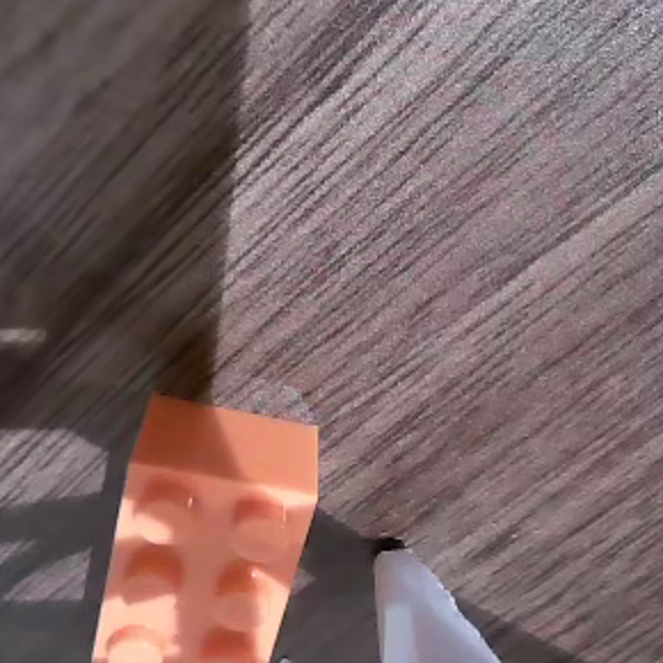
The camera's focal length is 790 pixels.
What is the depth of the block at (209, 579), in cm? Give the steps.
Physical size ≈ 2.0 cm
Edges: (110, 560), (289, 596)
Size in the image = √((289 - 110)² + (596 - 560)²) = 183 px
Depth = focal length · physical size / size in the image = 790 · 2.0 / 183 = 8.6 cm
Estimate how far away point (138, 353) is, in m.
0.094
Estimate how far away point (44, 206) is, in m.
0.088
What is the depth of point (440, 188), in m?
0.086
